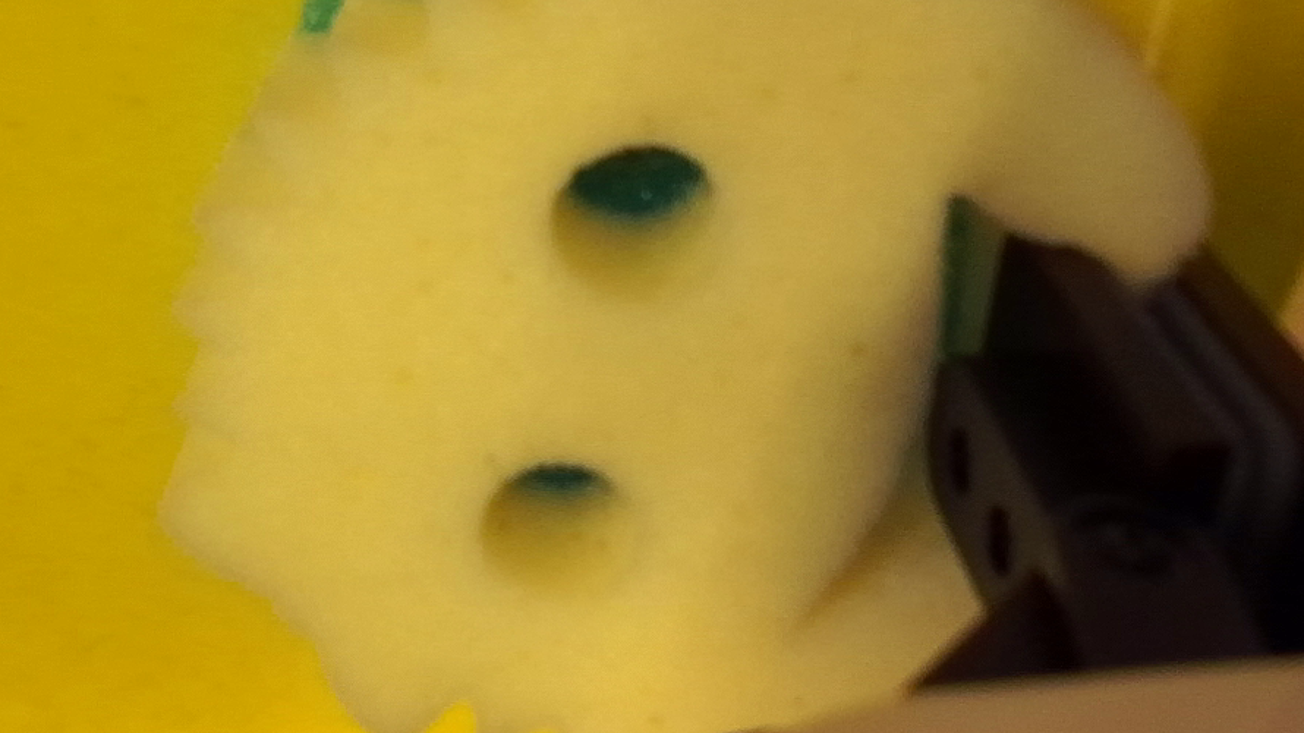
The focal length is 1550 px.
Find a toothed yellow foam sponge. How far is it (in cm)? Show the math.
Pixel: (633, 113)
Opposite edges: (278, 66), (916, 452)
Apparent size = sqrt((916 - 278)**2 + (452 - 66)**2) = 746 px
Real size ~ 7.2 cm
Distance = focal length * real size / apparent size = 1550 * 7.2 / 746 = 15.0 cm
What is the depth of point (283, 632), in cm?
21.4
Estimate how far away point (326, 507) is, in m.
0.153
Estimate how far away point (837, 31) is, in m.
0.134
